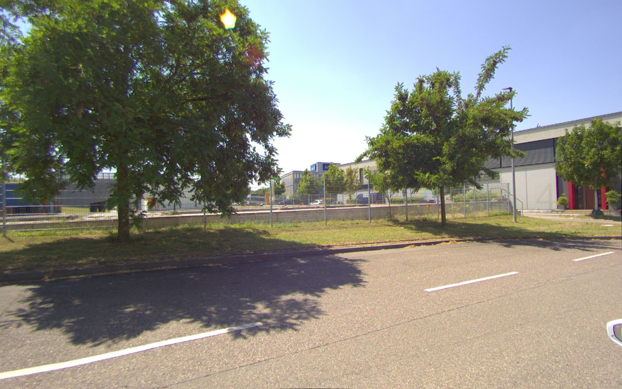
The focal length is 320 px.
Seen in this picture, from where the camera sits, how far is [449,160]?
13.3m

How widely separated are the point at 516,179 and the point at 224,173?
40.1 m

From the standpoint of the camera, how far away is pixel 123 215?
6818 mm

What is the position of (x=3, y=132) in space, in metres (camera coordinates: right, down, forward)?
(-5.85, -1.17, 6.02)

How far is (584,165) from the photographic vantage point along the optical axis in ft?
90.7

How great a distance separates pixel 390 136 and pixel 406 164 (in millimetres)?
1631

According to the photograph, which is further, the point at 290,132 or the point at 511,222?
the point at 511,222

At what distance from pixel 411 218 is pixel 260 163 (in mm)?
9953

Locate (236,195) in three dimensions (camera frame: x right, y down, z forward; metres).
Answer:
(-2.19, -0.03, 9.11)

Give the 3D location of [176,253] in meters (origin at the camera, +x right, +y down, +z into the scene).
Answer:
(-3.31, 1.30, 7.72)

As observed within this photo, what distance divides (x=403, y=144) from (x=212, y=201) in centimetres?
887

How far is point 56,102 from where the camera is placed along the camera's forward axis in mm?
5422

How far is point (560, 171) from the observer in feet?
97.7

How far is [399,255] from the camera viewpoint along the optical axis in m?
8.85

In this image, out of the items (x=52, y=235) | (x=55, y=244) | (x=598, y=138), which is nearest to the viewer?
(x=55, y=244)

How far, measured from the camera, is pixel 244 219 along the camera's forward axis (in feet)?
42.6

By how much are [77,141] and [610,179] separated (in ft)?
139

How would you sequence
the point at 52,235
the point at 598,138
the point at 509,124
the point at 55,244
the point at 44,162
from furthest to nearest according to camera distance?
the point at 598,138
the point at 509,124
the point at 52,235
the point at 55,244
the point at 44,162

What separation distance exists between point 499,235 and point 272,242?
368 inches

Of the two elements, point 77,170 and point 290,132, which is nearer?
point 77,170

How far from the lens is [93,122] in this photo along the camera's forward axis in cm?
572

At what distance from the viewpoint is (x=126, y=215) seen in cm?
681

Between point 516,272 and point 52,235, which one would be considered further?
point 52,235
